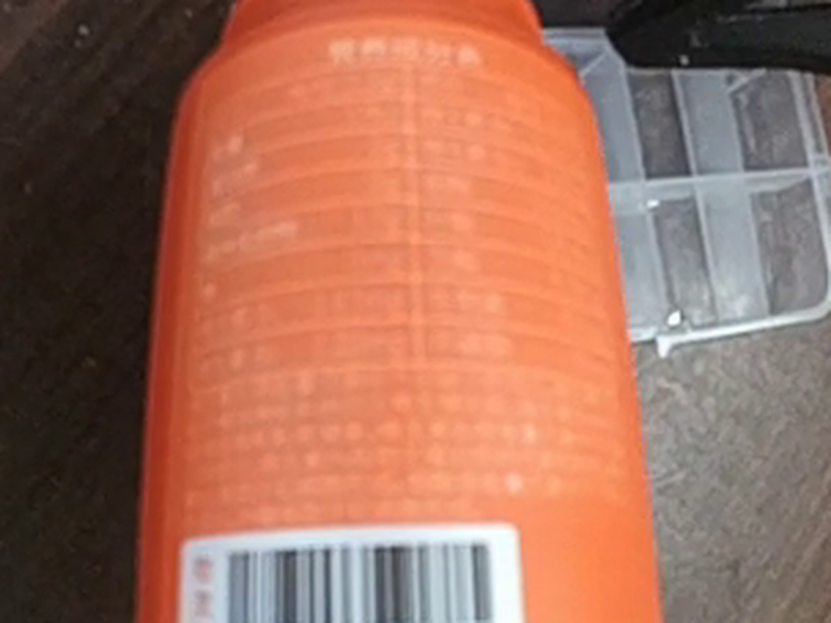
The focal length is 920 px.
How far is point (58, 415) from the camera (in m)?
0.170
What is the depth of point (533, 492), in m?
0.069
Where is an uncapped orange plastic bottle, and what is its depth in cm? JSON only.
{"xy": [396, 363], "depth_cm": 7.2}
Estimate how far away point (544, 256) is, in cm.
8.0
